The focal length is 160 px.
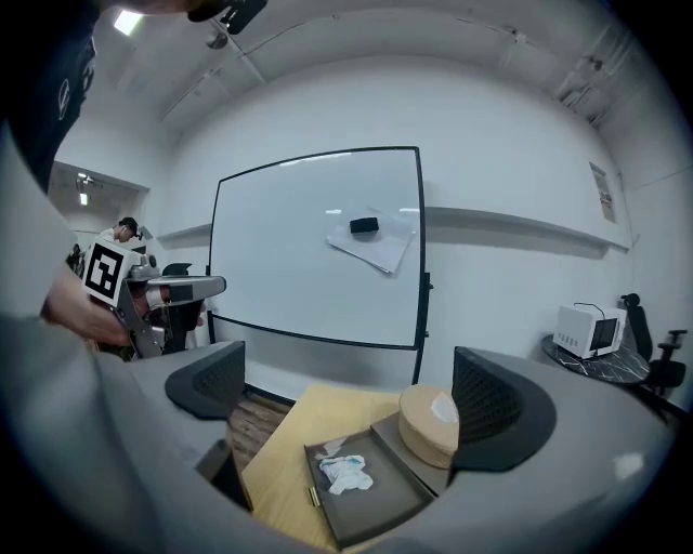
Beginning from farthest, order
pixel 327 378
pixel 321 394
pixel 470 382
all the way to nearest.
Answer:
1. pixel 327 378
2. pixel 321 394
3. pixel 470 382

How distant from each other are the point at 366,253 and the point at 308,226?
0.30m

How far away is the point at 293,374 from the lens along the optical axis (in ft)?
3.56

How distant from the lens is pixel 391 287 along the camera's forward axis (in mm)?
652

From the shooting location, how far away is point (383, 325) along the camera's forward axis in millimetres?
662

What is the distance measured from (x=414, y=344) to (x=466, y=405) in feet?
2.13

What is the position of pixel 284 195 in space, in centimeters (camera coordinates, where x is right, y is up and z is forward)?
(-31.2, 39.3, 74.9)

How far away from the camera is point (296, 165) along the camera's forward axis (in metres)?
0.74

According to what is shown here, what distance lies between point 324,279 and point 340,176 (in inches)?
18.89

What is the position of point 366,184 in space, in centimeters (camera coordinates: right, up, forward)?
(9.0, 39.2, 66.5)

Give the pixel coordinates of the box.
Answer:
(381,506)

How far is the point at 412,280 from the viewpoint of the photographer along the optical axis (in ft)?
2.08

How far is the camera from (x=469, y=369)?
0.243 feet

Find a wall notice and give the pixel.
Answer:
(599,177)

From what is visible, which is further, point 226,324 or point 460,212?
point 226,324

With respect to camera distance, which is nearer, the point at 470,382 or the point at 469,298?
the point at 470,382

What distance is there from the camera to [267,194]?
77.1 centimetres

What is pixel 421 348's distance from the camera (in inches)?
24.82

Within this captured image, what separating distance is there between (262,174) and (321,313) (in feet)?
2.70
